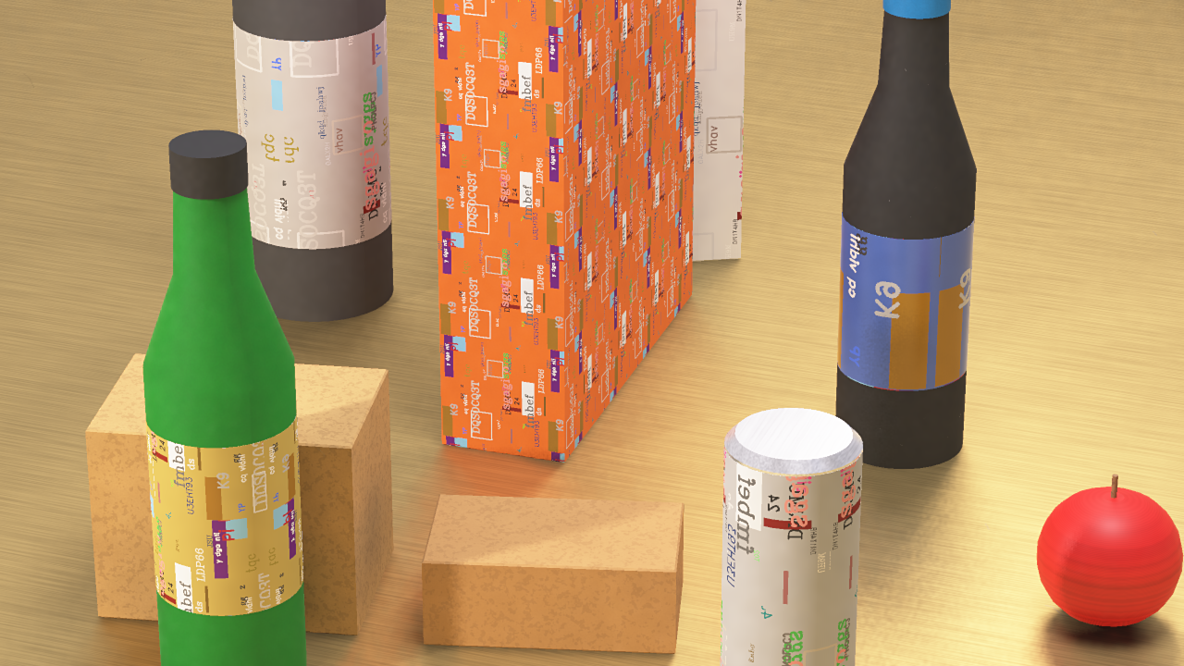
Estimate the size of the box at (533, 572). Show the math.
Actual size ≈ 10.7 cm
Edge pixels: (421, 569), (681, 578)
Apparent size = √((681 - 421)² + (578 - 569)²) = 260 px
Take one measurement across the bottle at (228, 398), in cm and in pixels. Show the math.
Actual size ≈ 5.9 cm
Edge pixels: (145, 402), (295, 395)
Apparent size = √((295 - 145)² + (402 - 395)²) = 150 px
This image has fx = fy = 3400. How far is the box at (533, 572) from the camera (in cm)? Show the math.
Depth = focal length · actual size / apparent size = 3400 · 10.7 / 260 = 139.9 cm
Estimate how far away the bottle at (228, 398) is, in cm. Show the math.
Depth = focal length · actual size / apparent size = 3400 · 5.9 / 150 = 133.7 cm
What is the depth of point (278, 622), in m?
1.372
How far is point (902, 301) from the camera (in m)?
1.531
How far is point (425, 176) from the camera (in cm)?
189.6
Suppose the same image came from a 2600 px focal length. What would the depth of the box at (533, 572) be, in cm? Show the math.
Depth = focal length · actual size / apparent size = 2600 · 10.7 / 260 = 107.0 cm
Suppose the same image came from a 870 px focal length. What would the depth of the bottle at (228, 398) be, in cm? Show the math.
Depth = focal length · actual size / apparent size = 870 · 5.9 / 150 = 34.2 cm
